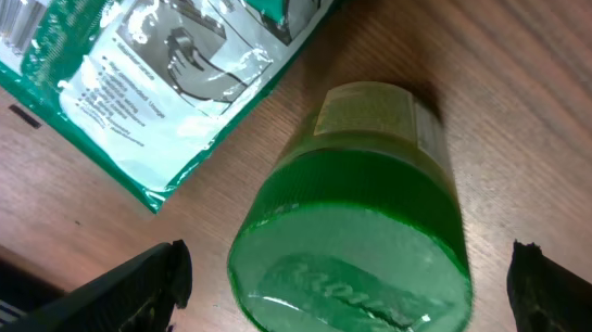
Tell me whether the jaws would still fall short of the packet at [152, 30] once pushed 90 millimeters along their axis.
Nope
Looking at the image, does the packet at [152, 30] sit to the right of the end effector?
Nope
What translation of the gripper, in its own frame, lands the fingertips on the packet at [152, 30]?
72 millimeters left, 52 millimeters up, 67 millimeters forward
